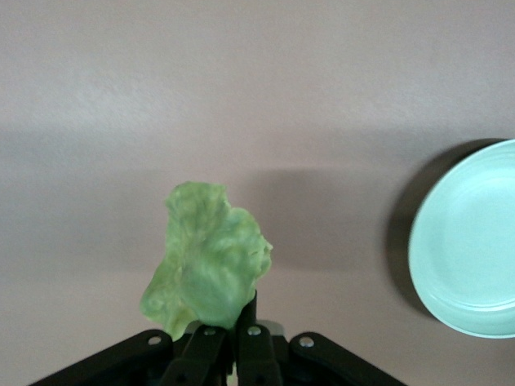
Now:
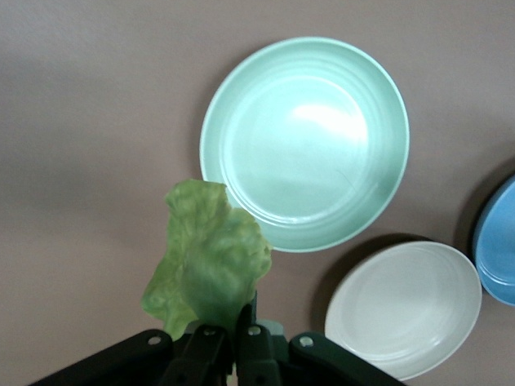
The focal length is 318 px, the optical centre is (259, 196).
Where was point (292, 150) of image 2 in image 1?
[486, 238]
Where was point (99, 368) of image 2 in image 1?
on the gripper
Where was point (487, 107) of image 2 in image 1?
out of view
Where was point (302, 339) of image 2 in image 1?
on the gripper
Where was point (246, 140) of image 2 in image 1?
[442, 240]
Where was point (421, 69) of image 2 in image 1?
out of view
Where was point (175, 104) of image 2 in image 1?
[371, 223]
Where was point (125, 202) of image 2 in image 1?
[335, 315]
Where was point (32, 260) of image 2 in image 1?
hidden
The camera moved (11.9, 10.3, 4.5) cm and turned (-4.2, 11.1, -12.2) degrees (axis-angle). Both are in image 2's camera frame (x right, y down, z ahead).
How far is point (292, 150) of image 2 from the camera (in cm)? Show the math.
In image 1: (486, 238)
Lens distortion: small
With the camera's turn undone = (486, 238) rotated by (4.2, -11.1, 12.2) degrees = (392, 247)
Shift in x = 392 - 292 = 100 px
Pixels from centre = 392 - 259 = 133 px
Depth = (focal length * move right - pixels from centre * move ahead) / shift = (318 * 11.9 - 133 * 4.5) / 100 = (3784.2 - 598.5) / 100 = 3185.7 / 100 = 31.9 cm
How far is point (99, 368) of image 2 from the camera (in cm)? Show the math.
In image 1: it moves with the camera, so can't triangulate
Estimated depth ~ 9.5 cm
